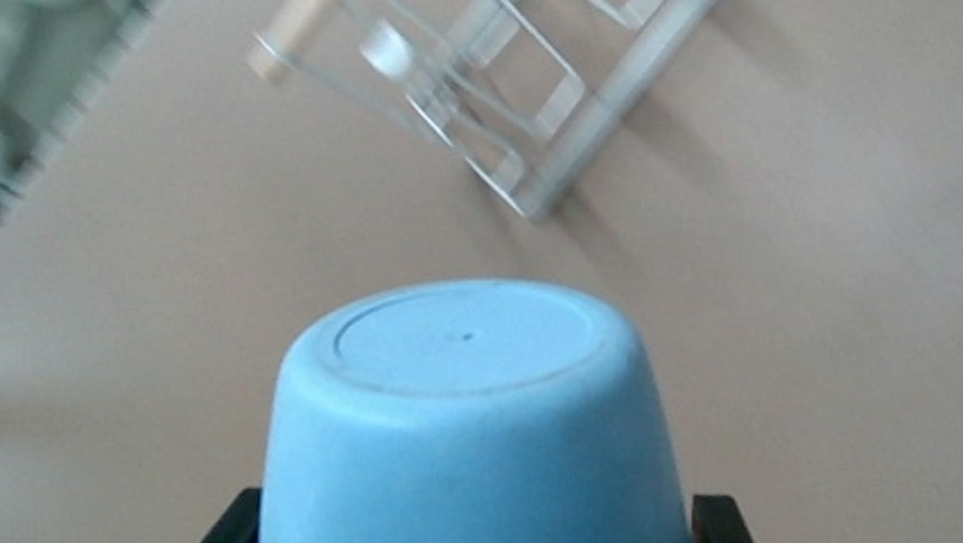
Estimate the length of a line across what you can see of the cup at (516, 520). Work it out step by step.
Real size ≈ 6.5 cm
Endpoints: (261, 520), (683, 520)
Size in pixels = 683 - 261 = 422 px
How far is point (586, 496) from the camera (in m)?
0.126
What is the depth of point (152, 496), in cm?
66.4
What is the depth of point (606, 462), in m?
0.129
